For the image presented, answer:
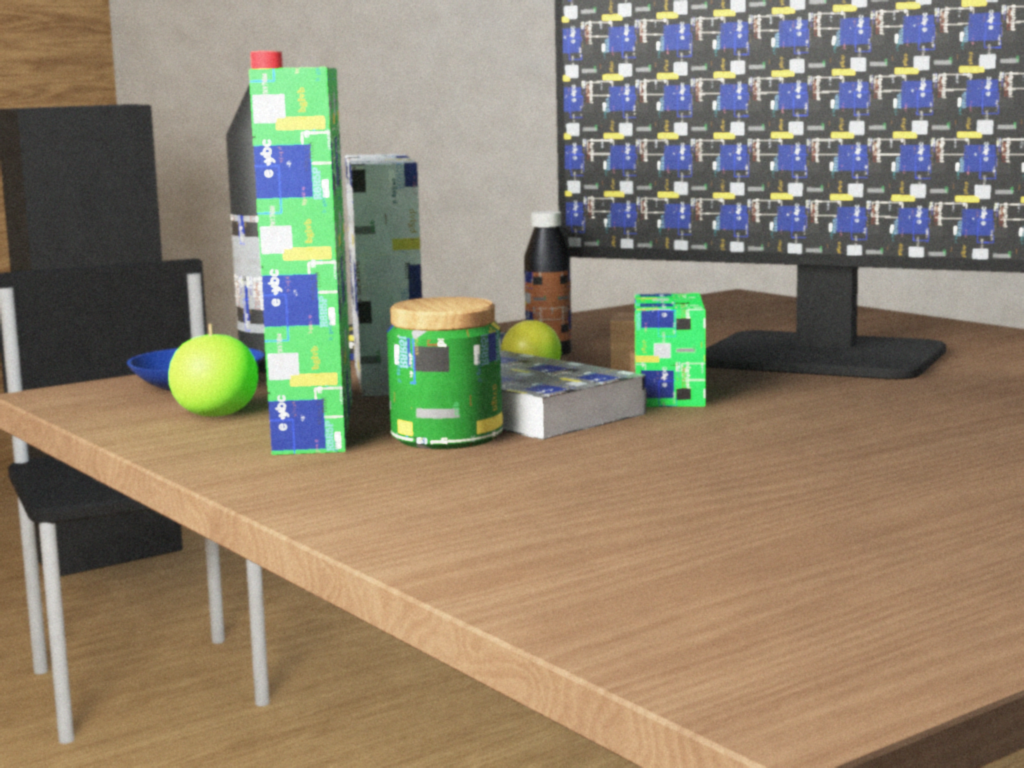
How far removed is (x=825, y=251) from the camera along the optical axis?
149.6 cm

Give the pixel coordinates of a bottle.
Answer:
[549, 277]

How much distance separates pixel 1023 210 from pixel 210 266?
418.1 centimetres

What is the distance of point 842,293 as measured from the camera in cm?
150.7

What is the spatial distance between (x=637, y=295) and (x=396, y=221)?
0.747 feet

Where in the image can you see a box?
(381, 256)

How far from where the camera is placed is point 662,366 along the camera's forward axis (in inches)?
51.81

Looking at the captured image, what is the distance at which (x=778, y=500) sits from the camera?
103.3 cm

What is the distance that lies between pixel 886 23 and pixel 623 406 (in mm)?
462

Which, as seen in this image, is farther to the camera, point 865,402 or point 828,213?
point 828,213

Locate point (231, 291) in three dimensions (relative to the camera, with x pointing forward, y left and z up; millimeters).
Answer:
(5287, 967, 319)

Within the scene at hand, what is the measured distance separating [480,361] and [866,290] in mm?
3491

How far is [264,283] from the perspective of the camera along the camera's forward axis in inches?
45.78

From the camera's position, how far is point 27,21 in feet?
15.914

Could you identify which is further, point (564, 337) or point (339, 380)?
point (564, 337)

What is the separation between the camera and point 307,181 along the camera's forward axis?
1150 millimetres

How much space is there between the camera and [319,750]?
284.0 centimetres

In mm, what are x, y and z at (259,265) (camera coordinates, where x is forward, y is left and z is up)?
(1497, 246, 116)

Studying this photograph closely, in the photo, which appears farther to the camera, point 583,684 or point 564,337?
point 564,337
